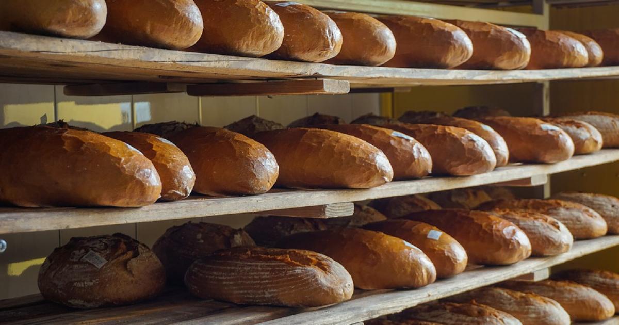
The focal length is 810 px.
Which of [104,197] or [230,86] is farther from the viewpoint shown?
[230,86]

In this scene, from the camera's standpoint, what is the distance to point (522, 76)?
3.27m

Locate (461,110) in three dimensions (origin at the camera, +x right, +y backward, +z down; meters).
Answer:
(0.76, -4.07, -0.26)

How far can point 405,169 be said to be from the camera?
275 cm

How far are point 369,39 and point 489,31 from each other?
0.83 metres

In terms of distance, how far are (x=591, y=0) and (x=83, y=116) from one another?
2752mm

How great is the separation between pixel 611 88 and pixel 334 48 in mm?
2516

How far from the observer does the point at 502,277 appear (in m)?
3.04

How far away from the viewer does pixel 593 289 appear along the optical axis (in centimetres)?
370

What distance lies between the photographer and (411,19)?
117 inches

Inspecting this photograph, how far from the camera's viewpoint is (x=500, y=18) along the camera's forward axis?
3.84 meters

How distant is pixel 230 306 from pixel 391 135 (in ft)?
2.70

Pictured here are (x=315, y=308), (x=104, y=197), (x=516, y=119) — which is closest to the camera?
(x=104, y=197)

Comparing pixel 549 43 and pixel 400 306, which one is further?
pixel 549 43

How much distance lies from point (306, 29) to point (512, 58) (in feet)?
3.85

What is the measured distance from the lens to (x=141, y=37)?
1924 mm

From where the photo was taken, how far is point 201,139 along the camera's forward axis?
2.38 m

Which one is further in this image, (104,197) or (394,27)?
(394,27)

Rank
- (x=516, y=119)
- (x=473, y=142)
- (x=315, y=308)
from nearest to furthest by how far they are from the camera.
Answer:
1. (x=315, y=308)
2. (x=473, y=142)
3. (x=516, y=119)

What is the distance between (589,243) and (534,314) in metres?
0.66

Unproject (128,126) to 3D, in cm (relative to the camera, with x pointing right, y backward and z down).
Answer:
(-69, -307, -14)

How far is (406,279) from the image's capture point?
268 cm

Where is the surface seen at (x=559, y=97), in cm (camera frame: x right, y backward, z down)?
(140, -454, -36)
